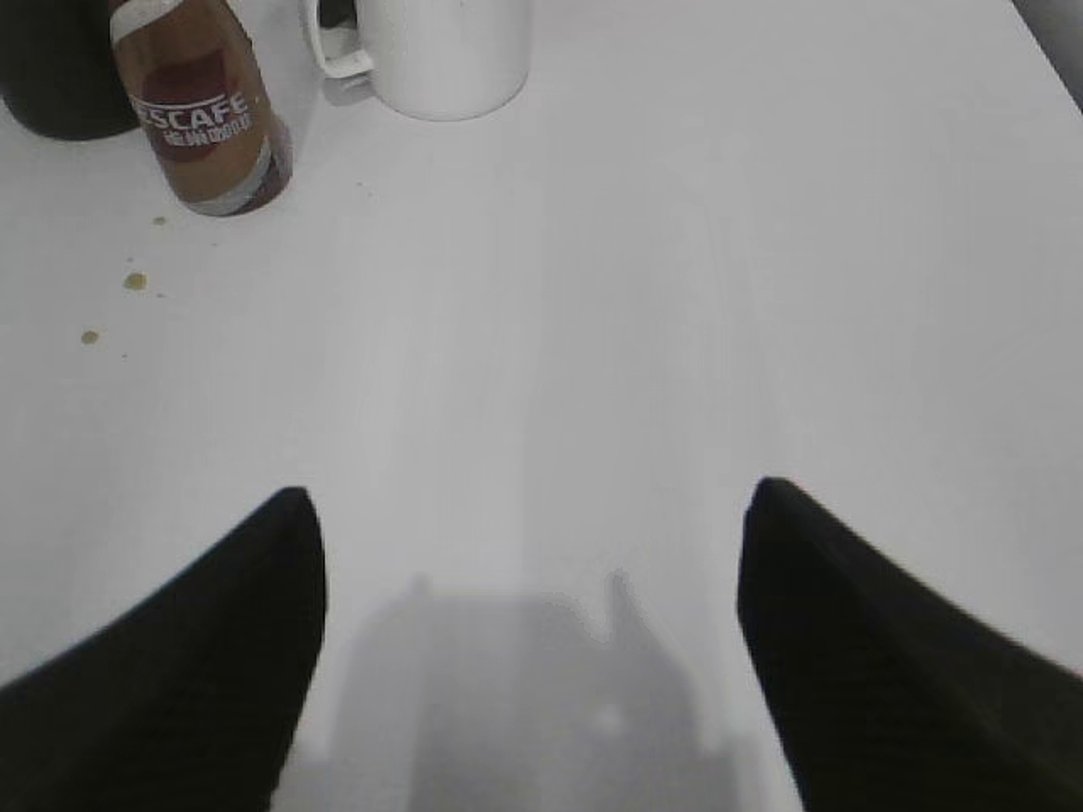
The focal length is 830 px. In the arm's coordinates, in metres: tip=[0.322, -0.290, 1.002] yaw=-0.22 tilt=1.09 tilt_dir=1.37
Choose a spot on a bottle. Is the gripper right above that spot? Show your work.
Bottle: pixel (181, 51)
Where the gripper would land: (554, 792)
Gap right in the image ≈ -0.133 m
Gap up in the image ≈ 0.244 m
Image right, in the arm's axes = (cos(yaw), sin(yaw)) = (cos(-0.22), sin(-0.22)) = (0.976, -0.218)
Image up, in the arm's axes = (-sin(yaw), cos(yaw)) = (0.218, 0.976)
Move = gap right × image right + gap up × image up = -0.133 × (0.976, -0.218) + 0.244 × (0.218, 0.976) = (-0.077, 0.267) m
Target = tip + move = (0.322, -0.290) + (-0.077, 0.267) = (0.245, -0.023) m
Length of the move = √((-0.077)² + 0.267²) = 0.278 m
Lined up (within 0.02 m)? 0.278 ≥ 0.02, so no
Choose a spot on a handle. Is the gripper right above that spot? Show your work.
Handle: pixel (356, 63)
Where the gripper would land: (554, 792)
Gap right in the image ≈ -0.087 m
Gap up in the image ≈ 0.319 m
Image right, in the arm's axes = (cos(yaw), sin(yaw)) = (cos(-0.22), sin(-0.22)) = (0.976, -0.218)
Image up, in the arm's axes = (-sin(yaw), cos(yaw)) = (0.218, 0.976)
Move = gap right × image right + gap up × image up = -0.087 × (0.976, -0.218) + 0.319 × (0.218, 0.976) = (-0.015, 0.330) m
Target = tip + move = (0.322, -0.290) + (-0.015, 0.330) = (0.307, 0.040) m
Length of the move = √((-0.015)² + 0.330²) = 0.330 m
Lined up (within 0.02 m)? 0.330 ≥ 0.02, so no
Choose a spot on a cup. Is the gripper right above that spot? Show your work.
Cup: pixel (442, 60)
Where the gripper would land: (554, 792)
Gap right in the image ≈ -0.043 m
Gap up in the image ≈ 0.308 m
Image right, in the arm's axes = (cos(yaw), sin(yaw)) = (cos(-0.22), sin(-0.22)) = (0.976, -0.218)
Image up, in the arm's axes = (-sin(yaw), cos(yaw)) = (0.218, 0.976)
Move = gap right × image right + gap up × image up = -0.043 × (0.976, -0.218) + 0.308 × (0.218, 0.976) = (0.025, 0.310) m
Target = tip + move = (0.322, -0.290) + (0.025, 0.310) = (0.347, 0.020) m
Length of the move = √(0.025² + 0.310²) = 0.311 m
Lined up (within 0.02 m)? 0.311 ≥ 0.02, so no
